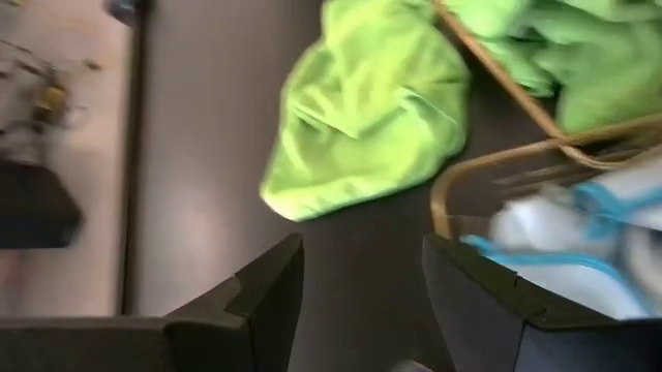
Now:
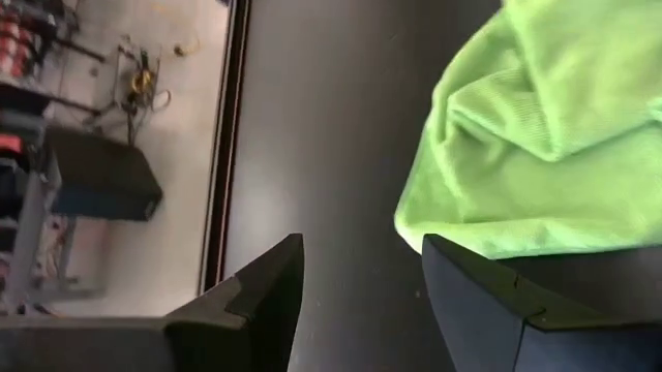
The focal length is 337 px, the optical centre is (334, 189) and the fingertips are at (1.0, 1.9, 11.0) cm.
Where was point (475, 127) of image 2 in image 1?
[311, 119]
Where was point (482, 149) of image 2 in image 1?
[318, 134]
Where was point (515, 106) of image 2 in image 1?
[332, 102]
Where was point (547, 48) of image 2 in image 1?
[349, 61]
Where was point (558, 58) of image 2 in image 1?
[355, 68]
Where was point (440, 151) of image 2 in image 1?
[288, 138]
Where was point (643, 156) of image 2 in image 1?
[400, 131]
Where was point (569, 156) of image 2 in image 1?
[363, 134]
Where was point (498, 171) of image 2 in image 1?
[328, 149]
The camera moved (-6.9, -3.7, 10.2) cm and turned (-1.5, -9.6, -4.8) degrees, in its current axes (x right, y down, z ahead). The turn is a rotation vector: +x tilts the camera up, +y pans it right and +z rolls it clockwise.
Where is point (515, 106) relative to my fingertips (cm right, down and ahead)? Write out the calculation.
In image 1: (332, 102)
Lens distortion: small
Corrected for the turn = (332, 102) rotated by (1.5, 9.6, 4.8) degrees = (397, 94)
Disparity in x = 397 - 515 = -118 px
Pixels from centre = 397 - 334 = 63 px
Depth = (focal length * move right - pixels from centre * move ahead) / disparity = (337 * (-6.9) - 63 * 10.2) / (-118) = (-2325.3 - 642.6) / (-118) = -2967.9 / (-118) = 25.2 cm
Right of the camera ~ 13.7 cm
Down from the camera ~ -6.3 cm
From the fingertips = (right, down, depth) - fingertips = (13.7, -6.3, 25.2) - (1.0, 1.9, 11.0) = (12.7, -8.2, 14.2) cm
Would closing now pinch that exact spot? no
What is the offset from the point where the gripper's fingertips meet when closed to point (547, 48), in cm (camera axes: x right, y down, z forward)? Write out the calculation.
In image 1: (349, 61)
Lens distortion: small
Corrected for the turn = (349, 61) rotated by (1.5, 9.6, 4.8) degrees = (419, 52)
Disparity in x = 419 - 547 = -128 px
Pixels from centre = 419 - 334 = 85 px
Depth = (focal length * move right - pixels from centre * move ahead) / disparity = (337 * (-6.9) - 85 * 10.2) / (-128) = (-2325.3 - 867) / (-128) = -3192.3 / (-128) = 24.9 cm
Right of the camera ~ 16.0 cm
Down from the camera ~ -10.7 cm
From the fingertips = (right, down, depth) - fingertips = (16.0, -10.7, 24.9) - (1.0, 1.9, 11.0) = (15.0, -12.6, 13.9) cm
Would closing now pinch that exact spot? no
